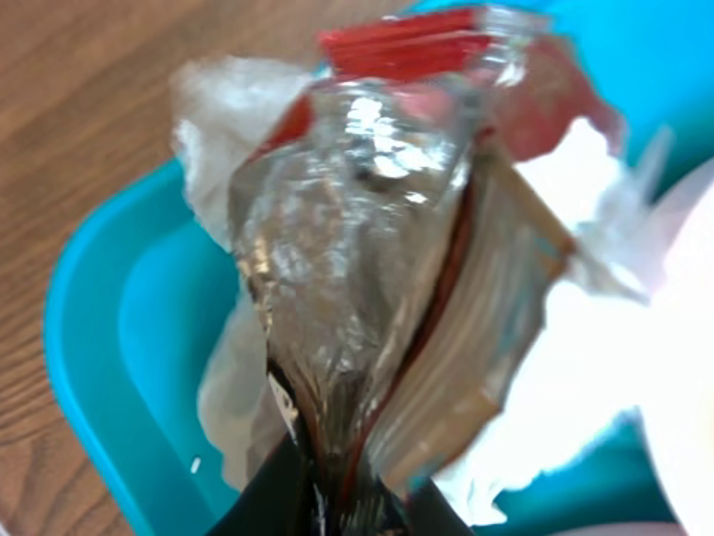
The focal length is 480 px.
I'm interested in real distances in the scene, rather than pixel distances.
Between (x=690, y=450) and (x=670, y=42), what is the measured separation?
0.105 metres

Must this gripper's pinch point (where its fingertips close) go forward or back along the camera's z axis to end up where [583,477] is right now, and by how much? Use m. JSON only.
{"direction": "forward", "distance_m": 0.051}

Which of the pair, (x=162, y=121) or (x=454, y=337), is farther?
(x=162, y=121)

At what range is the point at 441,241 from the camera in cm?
7.6

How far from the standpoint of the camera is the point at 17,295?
158mm

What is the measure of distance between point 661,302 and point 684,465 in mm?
31

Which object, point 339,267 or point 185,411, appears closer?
point 339,267

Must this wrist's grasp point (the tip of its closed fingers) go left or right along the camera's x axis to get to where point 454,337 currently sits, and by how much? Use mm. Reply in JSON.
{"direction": "right", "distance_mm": 18}

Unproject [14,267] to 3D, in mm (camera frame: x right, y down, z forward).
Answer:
(-114, 0, 157)

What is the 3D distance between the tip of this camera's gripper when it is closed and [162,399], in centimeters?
8.3

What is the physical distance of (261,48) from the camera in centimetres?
14.3

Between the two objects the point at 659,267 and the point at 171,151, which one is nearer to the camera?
the point at 659,267

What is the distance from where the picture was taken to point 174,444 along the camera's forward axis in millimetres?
154

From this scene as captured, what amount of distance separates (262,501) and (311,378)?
1.9 cm

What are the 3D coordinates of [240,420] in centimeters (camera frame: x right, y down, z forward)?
(-3.6, 4.7, 14.8)

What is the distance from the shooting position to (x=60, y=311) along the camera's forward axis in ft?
0.454

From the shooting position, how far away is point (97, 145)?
0.150 m

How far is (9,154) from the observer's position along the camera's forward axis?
153 mm

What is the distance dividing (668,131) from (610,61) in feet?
0.082

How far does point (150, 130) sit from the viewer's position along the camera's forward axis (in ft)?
0.486

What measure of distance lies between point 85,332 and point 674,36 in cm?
18.8

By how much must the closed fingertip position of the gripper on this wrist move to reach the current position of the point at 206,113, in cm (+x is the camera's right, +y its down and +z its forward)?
(-4.0, -7.8, 4.3)

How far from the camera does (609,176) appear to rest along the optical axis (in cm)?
12.7

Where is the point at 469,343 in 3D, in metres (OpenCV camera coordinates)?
(0.017, 0.012, 0.075)

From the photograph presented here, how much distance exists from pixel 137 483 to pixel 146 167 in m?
0.097
